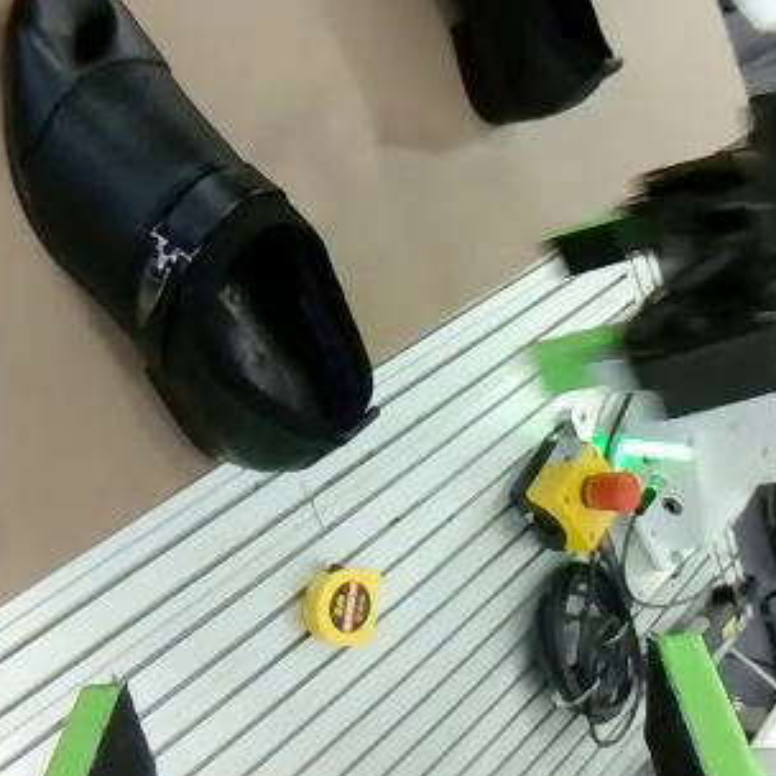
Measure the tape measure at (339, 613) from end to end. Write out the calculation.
Real size ≈ 5.6 cm
Edge pixels: (335, 644), (346, 571)
Size in the image = √((346 - 335)² + (644 - 571)²) = 74 px
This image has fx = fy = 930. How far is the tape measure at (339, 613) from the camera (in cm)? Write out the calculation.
Distance = focal length · real size / size in the image = 930 · 5.6 / 74 = 70.4 cm
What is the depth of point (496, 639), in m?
0.831
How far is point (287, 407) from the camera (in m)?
0.422
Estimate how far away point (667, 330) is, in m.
0.313
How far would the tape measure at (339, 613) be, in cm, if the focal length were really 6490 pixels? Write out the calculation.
Distance = focal length · real size / size in the image = 6490 · 5.6 / 74 = 491.1 cm
